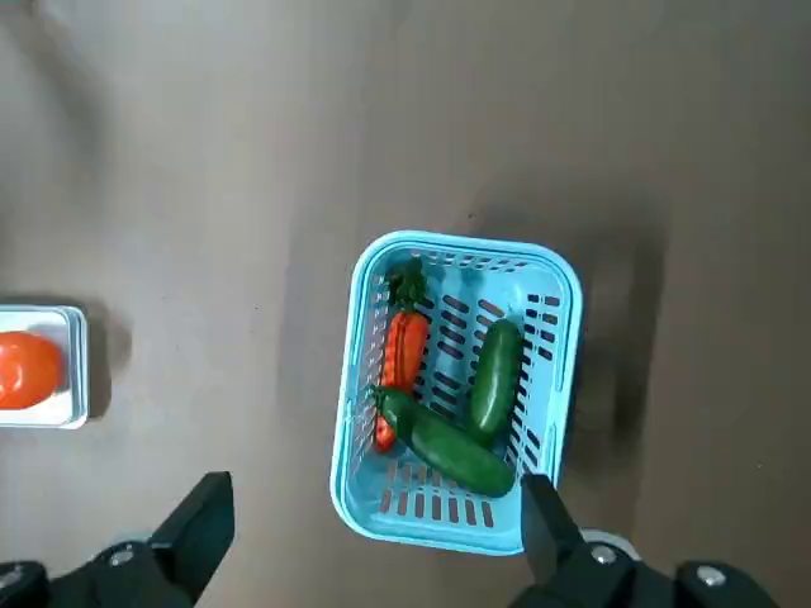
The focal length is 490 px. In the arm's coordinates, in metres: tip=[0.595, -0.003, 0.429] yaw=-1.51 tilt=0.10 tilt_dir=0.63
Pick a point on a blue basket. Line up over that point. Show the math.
Blue basket: pixel (450, 385)
Going straight down, the gripper lands at: (419, 344)
Error right in the image ≈ 0.034 m
Error up in the image ≈ -0.052 m
Image right, in the arm's axes = (cos(yaw), sin(yaw)) = (cos(-1.51), sin(-1.51)) = (0.061, -0.998)
Image up, in the arm's axes = (-sin(yaw), cos(yaw)) = (0.998, 0.061)
Move = error right · image right + error up · image up = 0.034 · (0.061, -0.998) + (-0.052) · (0.998, 0.061) = (-0.050, -0.037) m
Goal = tip + move = (0.595, -0.003) + (-0.050, -0.037) = (0.545, -0.040) m
Length of the move = √((-0.050)² + (-0.037)²) = 0.062 m
Already lined up (within 0.02 m)? 0.062 ≥ 0.02, so no
